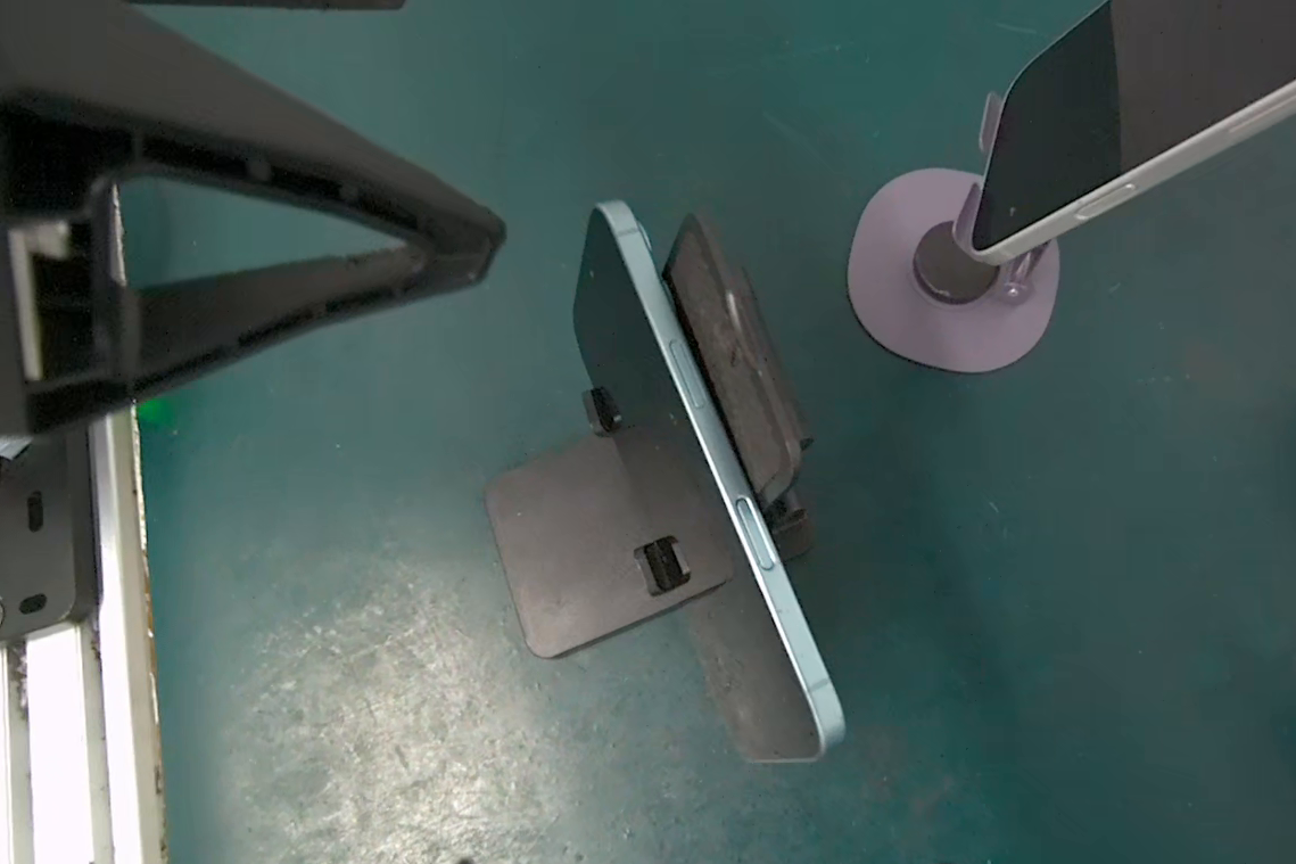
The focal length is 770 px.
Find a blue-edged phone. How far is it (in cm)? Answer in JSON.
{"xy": [770, 685], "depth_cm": 19.1}
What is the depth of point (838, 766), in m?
0.270
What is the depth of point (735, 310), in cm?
17.8
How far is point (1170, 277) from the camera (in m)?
0.308
